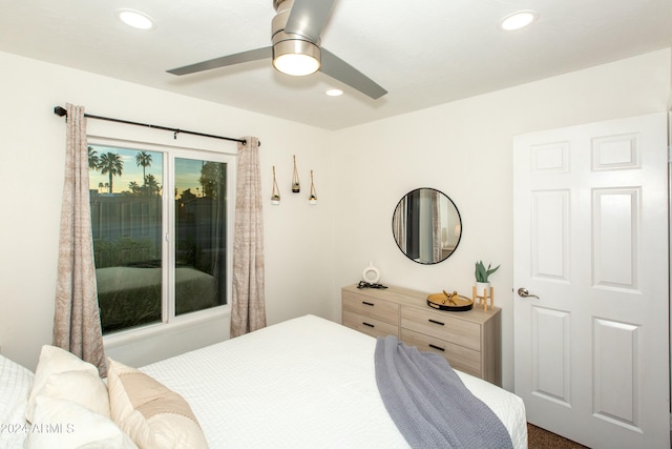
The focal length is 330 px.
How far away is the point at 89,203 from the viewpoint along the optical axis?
2.30 meters

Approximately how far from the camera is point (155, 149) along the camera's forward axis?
2715mm

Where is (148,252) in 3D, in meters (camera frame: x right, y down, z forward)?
(-1.56, 0.24, 2.71)

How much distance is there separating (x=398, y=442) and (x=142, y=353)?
2250 mm

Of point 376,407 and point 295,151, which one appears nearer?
point 376,407

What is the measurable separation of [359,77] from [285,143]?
6.75 ft

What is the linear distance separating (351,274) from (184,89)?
2.54 m

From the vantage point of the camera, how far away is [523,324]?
2.47 metres

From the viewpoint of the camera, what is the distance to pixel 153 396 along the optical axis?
123cm

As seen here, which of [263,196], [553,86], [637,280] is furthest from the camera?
[263,196]

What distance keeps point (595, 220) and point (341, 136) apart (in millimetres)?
2650

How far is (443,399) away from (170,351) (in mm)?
2319

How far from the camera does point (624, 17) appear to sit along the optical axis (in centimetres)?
167

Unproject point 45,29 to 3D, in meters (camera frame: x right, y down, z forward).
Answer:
(-1.59, -1.06, 1.78)

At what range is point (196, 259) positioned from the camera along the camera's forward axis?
301 centimetres

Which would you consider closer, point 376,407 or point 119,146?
point 376,407

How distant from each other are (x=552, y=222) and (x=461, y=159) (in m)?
0.93

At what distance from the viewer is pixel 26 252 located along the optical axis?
2.12m

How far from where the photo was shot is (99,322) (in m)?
2.27

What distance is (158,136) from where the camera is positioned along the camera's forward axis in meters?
2.63

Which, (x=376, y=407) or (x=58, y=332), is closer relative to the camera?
(x=376, y=407)

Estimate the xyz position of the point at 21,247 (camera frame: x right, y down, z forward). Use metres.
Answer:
(-2.03, 0.15, 2.10)

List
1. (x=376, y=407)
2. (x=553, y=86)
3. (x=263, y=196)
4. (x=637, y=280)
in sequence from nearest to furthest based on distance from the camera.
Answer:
(x=376, y=407), (x=637, y=280), (x=553, y=86), (x=263, y=196)
